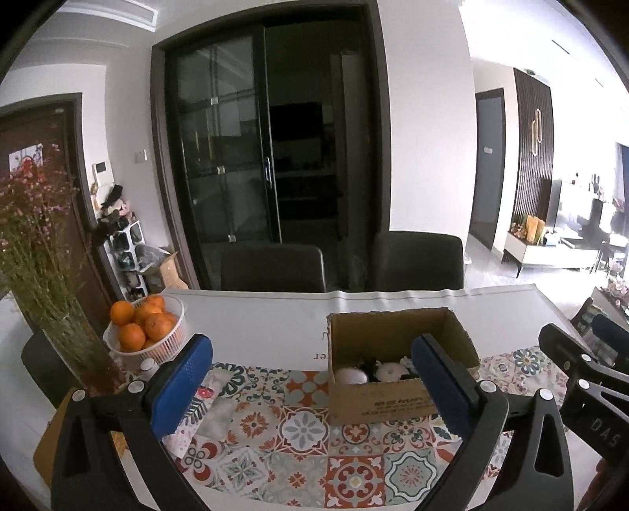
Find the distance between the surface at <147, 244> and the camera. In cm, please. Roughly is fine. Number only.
166
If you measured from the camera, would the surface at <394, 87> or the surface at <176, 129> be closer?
surface at <394, 87>
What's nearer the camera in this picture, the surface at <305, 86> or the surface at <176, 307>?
surface at <176, 307>
